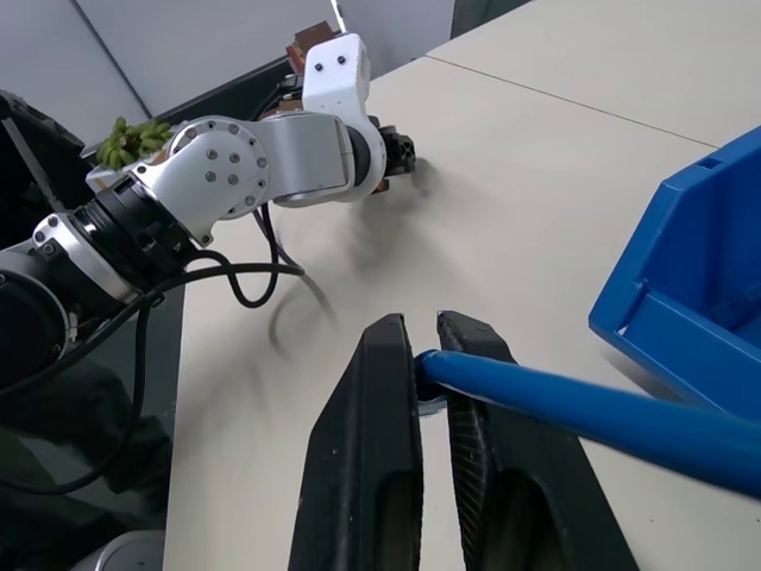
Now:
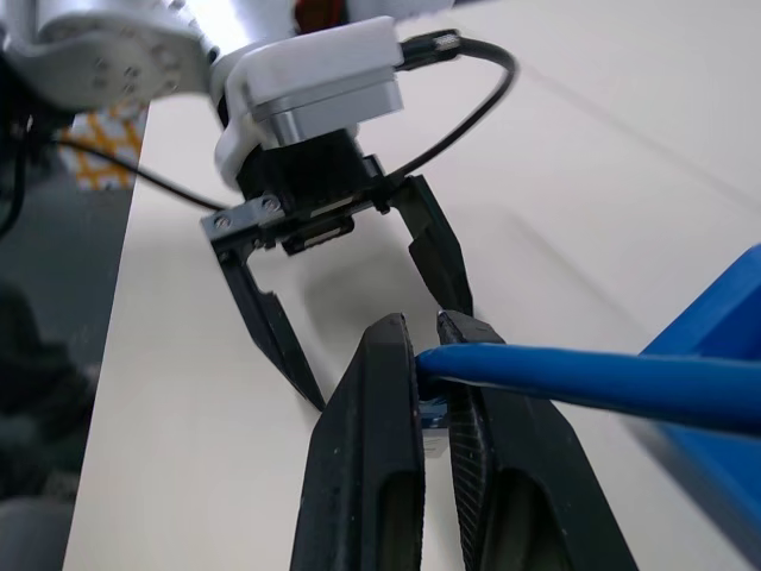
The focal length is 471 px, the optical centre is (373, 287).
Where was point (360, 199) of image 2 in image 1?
moved
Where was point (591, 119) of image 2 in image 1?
[581, 102]
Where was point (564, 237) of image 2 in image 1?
[562, 211]
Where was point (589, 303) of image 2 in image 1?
[589, 263]
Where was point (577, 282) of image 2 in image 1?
[577, 247]
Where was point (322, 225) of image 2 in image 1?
moved
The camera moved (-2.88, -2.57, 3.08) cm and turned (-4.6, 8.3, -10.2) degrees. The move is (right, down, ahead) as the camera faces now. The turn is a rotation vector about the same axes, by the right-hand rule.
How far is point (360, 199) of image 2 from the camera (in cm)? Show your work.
Same point in image 1: it moved, so can't triangulate
Estimated depth ≈ 19.8 cm
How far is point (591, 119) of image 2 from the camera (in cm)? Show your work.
Same point in image 1: (581, 102)
Lens distortion: small
With the camera's turn undone = (581, 102) rotated by (4.6, -8.3, 10.2) degrees = (541, 102)
Parallax in x = 541 - 591 = -50 px
Pixels from centre = 541 - 373 = 168 px
Depth = (focal length × move right - pixels from centre × move ahead) / parallax = (471 × (-2.88) - 168 × 3.08) / (-50) = (-1356.48 - 517.44) / (-50) = -1873.92 / (-50) = 37.5 cm
